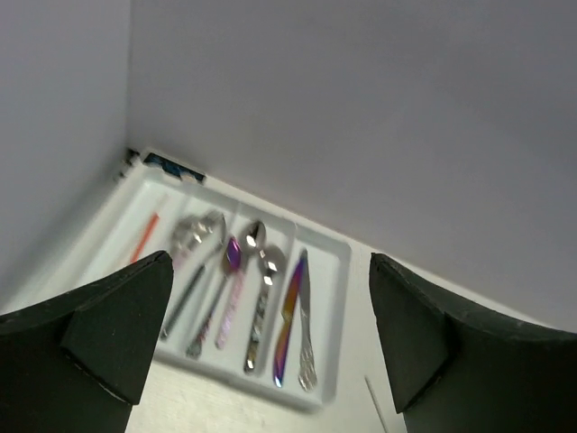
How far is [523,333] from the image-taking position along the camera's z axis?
0.213ft

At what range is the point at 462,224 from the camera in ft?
1.97

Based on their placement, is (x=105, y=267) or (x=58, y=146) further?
(x=105, y=267)

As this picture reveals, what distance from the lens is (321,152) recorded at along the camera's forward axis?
555 millimetres

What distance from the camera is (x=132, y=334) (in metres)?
0.11

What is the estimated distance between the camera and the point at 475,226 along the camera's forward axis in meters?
0.60

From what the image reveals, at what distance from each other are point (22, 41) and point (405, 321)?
0.37m

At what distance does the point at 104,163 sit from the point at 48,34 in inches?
10.45

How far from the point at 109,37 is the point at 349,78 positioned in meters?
0.30

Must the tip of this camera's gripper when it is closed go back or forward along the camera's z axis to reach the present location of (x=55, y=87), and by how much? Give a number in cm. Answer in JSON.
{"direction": "forward", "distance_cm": 22.0}

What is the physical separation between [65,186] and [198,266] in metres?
0.21

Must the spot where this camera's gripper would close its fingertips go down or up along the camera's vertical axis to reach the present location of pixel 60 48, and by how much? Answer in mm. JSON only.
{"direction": "up", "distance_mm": 189}

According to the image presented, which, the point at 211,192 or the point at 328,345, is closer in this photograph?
the point at 328,345

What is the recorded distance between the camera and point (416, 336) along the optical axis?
9.6 centimetres

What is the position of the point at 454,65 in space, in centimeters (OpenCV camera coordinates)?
(20.7, -18.4, 41.9)

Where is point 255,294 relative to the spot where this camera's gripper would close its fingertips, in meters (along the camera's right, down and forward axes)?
(-0.034, 0.096, 0.387)

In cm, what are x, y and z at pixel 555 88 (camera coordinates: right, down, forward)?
(32.3, -15.4, 41.3)

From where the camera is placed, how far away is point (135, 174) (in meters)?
0.57

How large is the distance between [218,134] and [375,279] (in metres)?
0.49

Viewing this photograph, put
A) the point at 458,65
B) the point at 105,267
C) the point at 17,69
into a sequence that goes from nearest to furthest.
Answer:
the point at 17,69 < the point at 458,65 < the point at 105,267

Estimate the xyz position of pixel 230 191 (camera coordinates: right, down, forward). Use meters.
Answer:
(-0.093, -0.051, 0.641)

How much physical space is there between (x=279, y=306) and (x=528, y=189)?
1.346 feet

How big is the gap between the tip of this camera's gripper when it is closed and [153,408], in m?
0.36

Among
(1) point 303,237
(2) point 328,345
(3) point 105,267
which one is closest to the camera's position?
(3) point 105,267

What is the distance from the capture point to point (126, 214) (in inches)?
21.09

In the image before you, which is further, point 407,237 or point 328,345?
point 407,237

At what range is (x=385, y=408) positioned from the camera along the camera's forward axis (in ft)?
1.67
